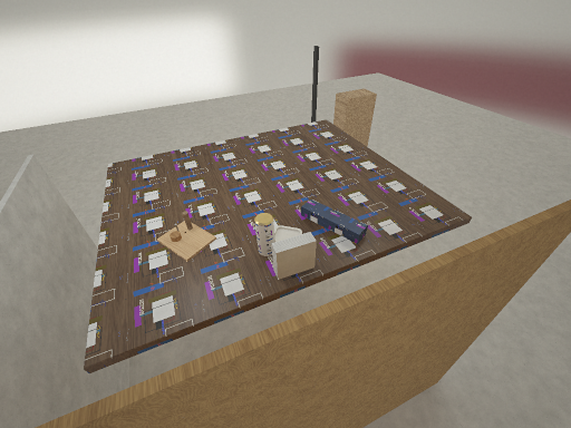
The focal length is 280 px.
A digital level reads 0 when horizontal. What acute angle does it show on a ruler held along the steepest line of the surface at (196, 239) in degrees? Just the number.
0
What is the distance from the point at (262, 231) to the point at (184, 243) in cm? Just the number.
28.2
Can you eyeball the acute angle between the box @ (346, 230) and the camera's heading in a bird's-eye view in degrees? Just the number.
49
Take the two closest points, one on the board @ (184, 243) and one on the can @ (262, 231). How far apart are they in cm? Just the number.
14.9
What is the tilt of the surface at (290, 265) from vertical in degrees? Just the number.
0
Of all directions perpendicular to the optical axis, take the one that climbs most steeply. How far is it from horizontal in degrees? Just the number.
50
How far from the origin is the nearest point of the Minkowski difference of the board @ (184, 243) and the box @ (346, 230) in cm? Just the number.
29.8
